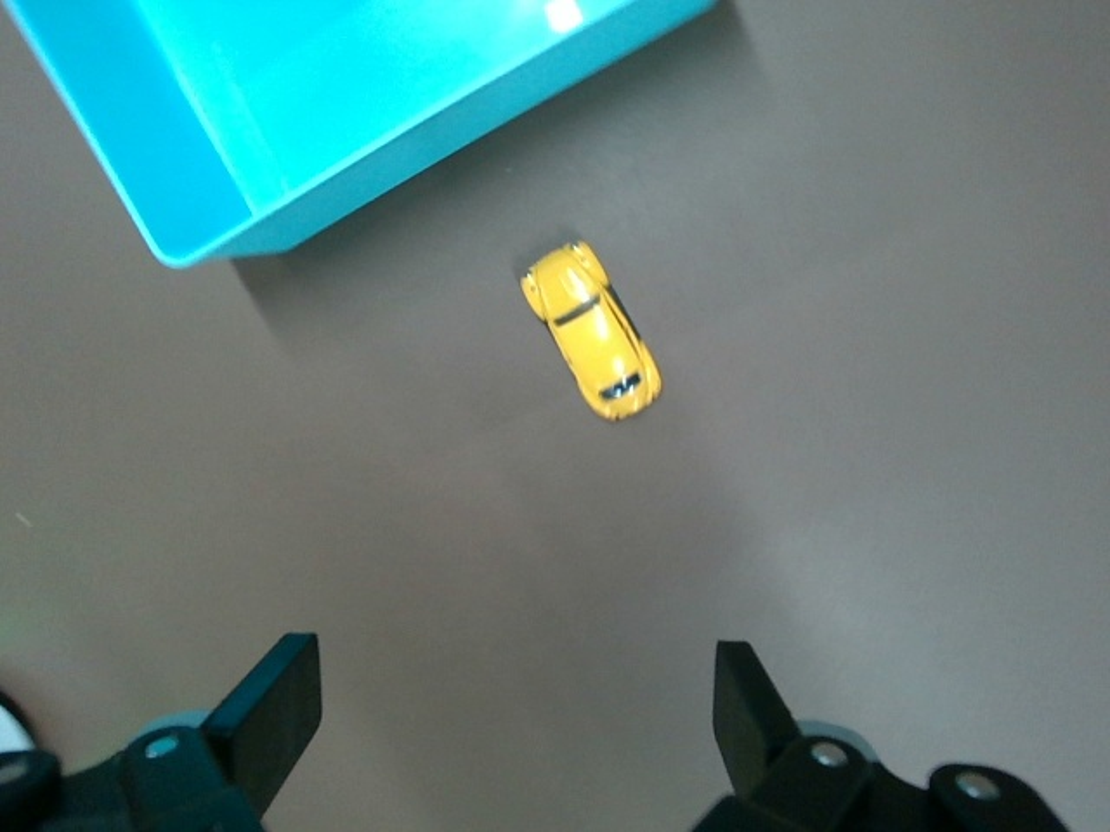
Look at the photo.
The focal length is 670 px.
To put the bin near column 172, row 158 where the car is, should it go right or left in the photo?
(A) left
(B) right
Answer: B
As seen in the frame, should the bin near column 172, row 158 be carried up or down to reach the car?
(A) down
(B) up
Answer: A
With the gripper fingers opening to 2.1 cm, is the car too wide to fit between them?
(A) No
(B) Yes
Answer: B
